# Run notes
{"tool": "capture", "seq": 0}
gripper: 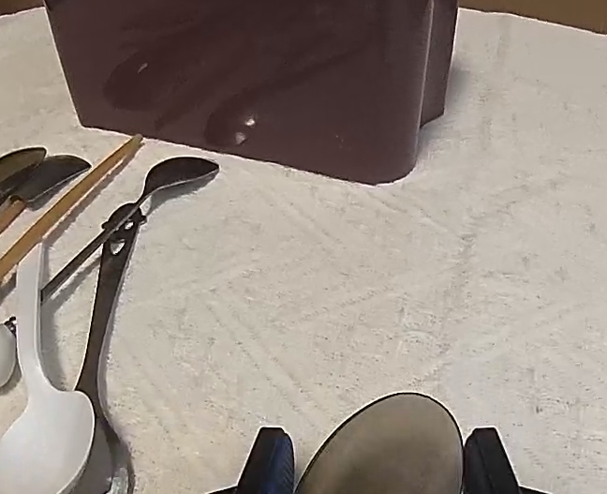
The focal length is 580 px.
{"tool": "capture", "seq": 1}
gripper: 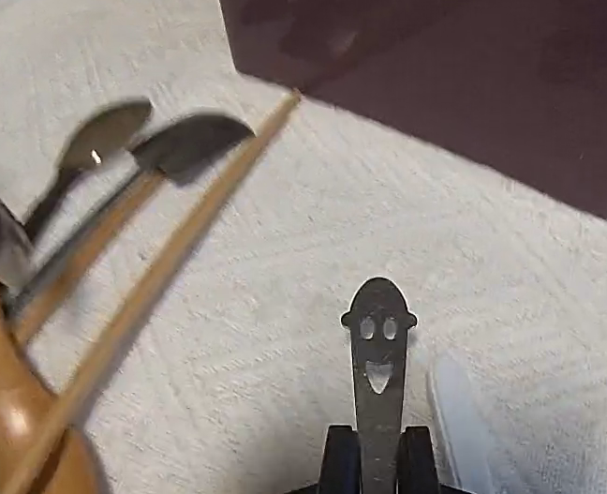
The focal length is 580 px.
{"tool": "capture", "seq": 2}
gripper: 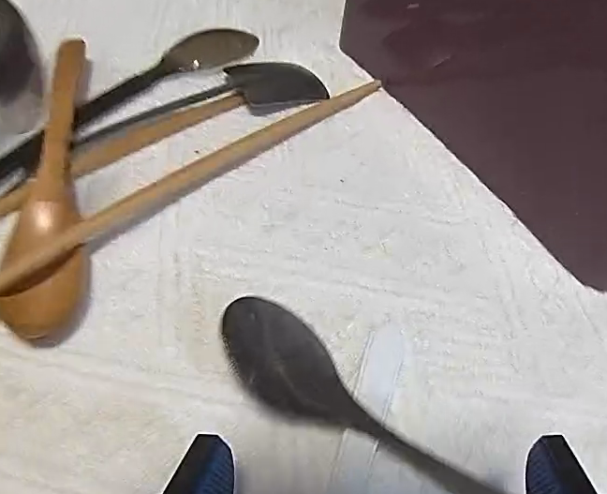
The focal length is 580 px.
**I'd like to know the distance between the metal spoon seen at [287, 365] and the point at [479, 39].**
12.9 cm

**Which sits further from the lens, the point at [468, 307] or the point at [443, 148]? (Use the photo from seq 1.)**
the point at [443, 148]

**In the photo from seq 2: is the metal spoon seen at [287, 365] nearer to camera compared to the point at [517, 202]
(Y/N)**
Y

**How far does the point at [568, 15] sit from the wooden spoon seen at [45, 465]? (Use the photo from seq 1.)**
17.6 cm

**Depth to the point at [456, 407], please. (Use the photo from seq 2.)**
15.7 cm

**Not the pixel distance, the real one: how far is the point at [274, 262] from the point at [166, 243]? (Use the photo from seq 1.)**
3.5 cm

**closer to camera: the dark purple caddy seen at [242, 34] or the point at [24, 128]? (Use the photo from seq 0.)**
the dark purple caddy seen at [242, 34]

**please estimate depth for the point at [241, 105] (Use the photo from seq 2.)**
23.2 cm

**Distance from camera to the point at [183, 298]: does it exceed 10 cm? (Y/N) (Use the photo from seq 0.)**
Y

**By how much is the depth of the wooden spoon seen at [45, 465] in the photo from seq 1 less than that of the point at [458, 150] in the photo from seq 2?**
9.4 cm

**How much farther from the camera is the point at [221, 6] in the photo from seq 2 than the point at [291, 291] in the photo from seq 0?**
9.7 cm

